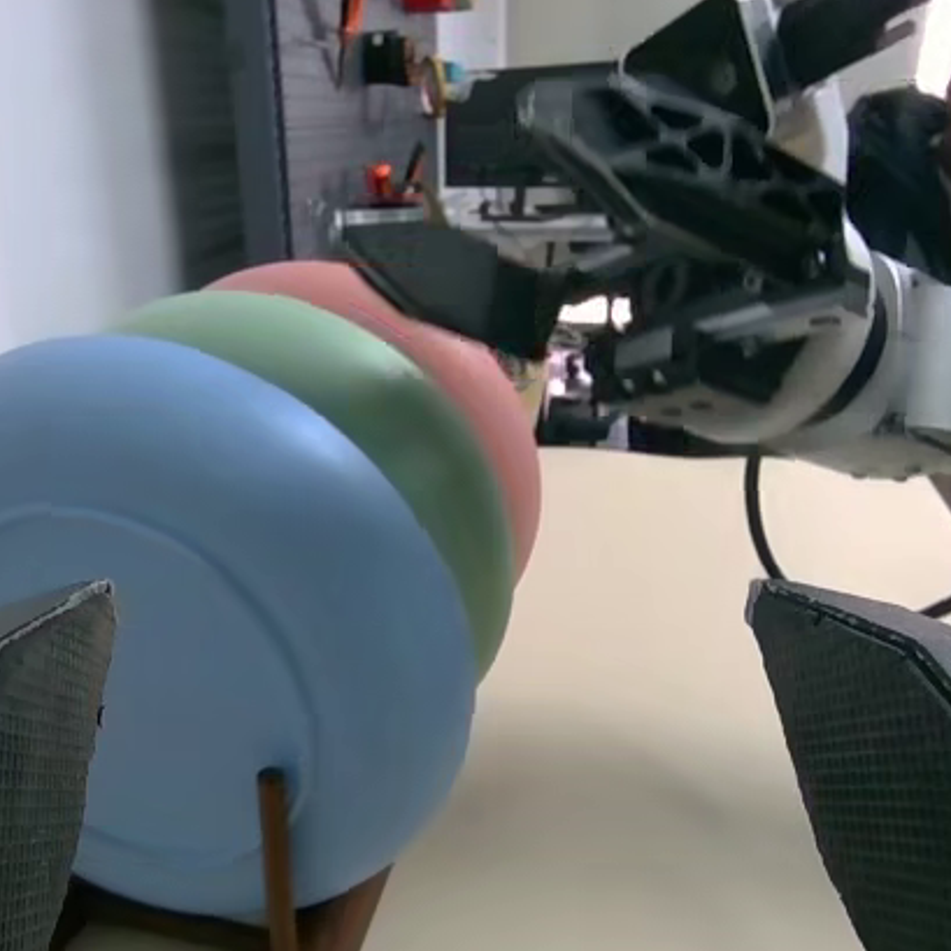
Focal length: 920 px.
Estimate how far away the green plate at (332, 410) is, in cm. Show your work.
Actual size: about 14.0 cm
Opposite edges: (204, 292), (513, 577)
Size in pixels = sqrt((513 - 204)^2 + (577 - 292)^2) = 420 px
Distance from the camera = focal length * actual size / size in pixels = 920 * 14.0 / 420 = 30.7 cm
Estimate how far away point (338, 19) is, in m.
1.206
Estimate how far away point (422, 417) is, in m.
0.284
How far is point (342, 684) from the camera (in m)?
0.226
